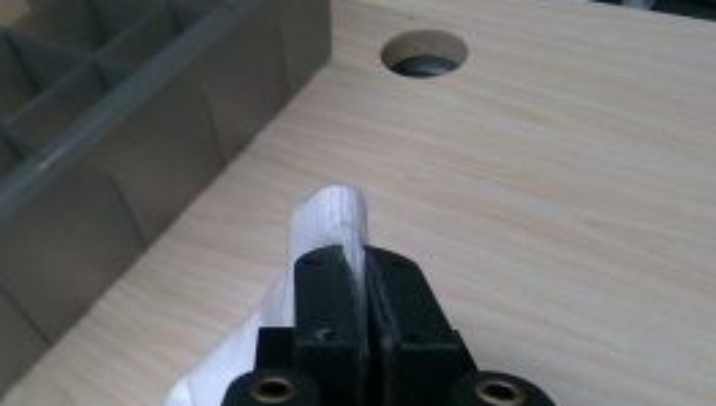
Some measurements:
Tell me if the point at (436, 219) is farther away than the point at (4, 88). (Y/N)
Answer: N
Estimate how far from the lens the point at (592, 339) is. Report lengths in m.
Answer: about 0.220 m
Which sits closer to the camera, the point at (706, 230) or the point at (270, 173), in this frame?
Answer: the point at (706, 230)
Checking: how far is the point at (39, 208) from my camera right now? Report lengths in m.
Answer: about 0.197 m
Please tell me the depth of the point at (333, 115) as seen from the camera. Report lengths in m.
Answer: about 0.320 m
